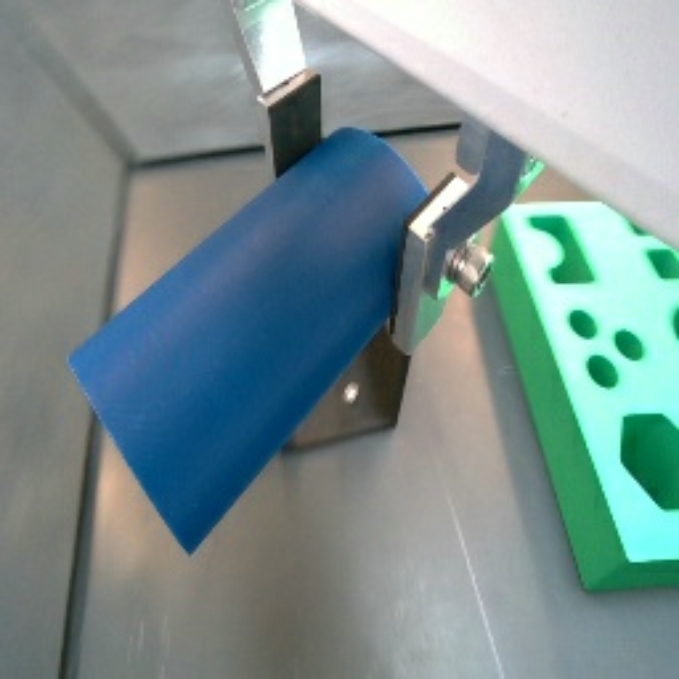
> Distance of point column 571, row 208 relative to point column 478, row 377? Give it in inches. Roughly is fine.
6
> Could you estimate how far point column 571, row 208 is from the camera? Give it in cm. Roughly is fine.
36
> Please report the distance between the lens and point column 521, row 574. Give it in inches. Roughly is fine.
11
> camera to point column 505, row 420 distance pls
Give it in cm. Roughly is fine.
32
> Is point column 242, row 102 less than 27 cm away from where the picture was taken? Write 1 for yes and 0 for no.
0
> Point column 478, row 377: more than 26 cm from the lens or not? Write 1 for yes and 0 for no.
1
